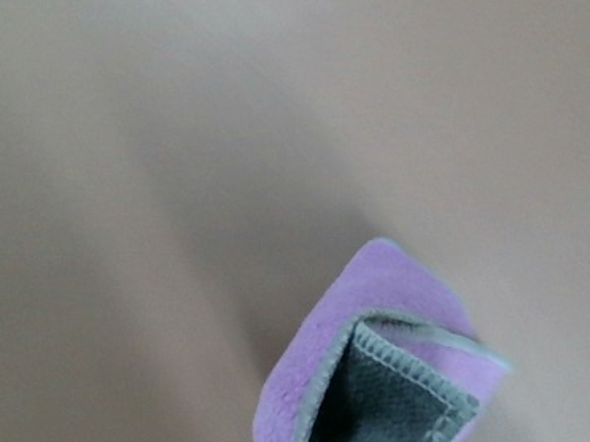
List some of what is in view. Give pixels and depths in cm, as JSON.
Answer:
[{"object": "brown table cover", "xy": [88, 155], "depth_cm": 44.0}, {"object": "towel", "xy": [372, 379], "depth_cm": 14.4}]

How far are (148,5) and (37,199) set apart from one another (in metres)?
0.156

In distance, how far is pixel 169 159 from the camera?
1.405 feet

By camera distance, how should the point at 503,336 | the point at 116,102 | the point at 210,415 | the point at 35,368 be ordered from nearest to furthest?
the point at 503,336 < the point at 210,415 < the point at 35,368 < the point at 116,102

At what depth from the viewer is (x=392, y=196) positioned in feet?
1.295

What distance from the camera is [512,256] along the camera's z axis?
37.2cm

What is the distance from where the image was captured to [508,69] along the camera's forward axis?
396mm

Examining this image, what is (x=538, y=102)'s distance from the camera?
38.8 cm

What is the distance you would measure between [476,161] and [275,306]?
0.158 meters

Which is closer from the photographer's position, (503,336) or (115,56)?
(503,336)

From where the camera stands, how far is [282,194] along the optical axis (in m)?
0.409

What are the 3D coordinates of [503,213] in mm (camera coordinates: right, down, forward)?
(132, -5, 379)

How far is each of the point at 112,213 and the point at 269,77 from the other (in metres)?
0.140

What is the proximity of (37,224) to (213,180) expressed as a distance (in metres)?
0.125

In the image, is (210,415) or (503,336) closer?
(503,336)

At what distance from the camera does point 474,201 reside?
38.4 cm

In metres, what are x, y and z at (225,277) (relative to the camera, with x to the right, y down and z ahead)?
(-0.045, 0.037, 0.405)

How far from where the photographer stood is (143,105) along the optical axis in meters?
0.440
